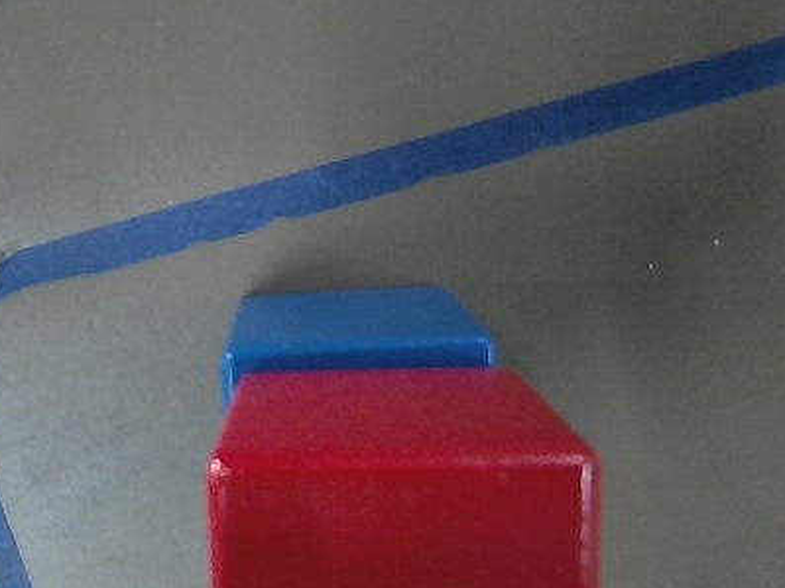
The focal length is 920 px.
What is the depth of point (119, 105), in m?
0.198
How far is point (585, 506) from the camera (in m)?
0.113
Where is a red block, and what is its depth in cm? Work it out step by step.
Location: (406, 512)
Opposite edges: (213, 583), (595, 583)
Span in the image = 595 − 213 = 382 px
Real span ≈ 4.8 cm
Distance from the camera = focal length × real span / span in the image = 920 × 4.8 / 382 = 11.6 cm
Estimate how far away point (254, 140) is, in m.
0.200
